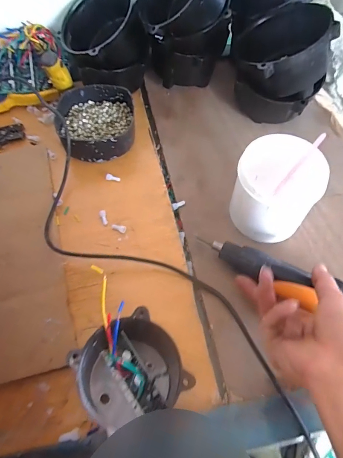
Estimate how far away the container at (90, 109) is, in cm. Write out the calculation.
Opposite edges: (56, 110), (134, 110)
Physical size ≈ 12.1 cm
Size in the image = 134 - 56 = 78 px
Focal length ≈ 330 px
Distance = focal length · physical size / size in the image = 330 · 12.1 / 78 = 51.2 cm
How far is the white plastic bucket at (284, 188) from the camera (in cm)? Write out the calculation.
Opposite edges: (279, 133), (279, 242)
Physical size ≈ 13.4 cm
Size in the image = 242 - 133 = 109 px
Distance = focal length · physical size / size in the image = 330 · 13.4 / 109 = 40.6 cm
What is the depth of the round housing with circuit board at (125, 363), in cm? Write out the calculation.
Opposite edges: (78, 393), (176, 346)
Physical size ≈ 10.8 cm
Size in the image = √((176 - 78)² + (393 - 346)²) = 109 px
Distance = focal length · physical size / size in the image = 330 · 10.8 / 109 = 32.7 cm
